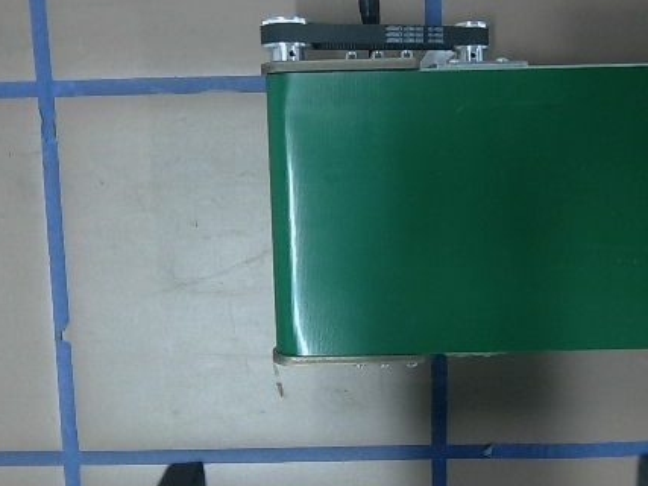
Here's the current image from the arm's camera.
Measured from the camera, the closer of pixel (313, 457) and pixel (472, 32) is pixel (472, 32).
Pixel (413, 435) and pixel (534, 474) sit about 8 centimetres from each other.
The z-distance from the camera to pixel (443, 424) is 46 centimetres.
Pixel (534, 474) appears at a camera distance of 46 centimetres.
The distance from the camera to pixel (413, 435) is 46 centimetres.
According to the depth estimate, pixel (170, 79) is 43 centimetres from the camera.
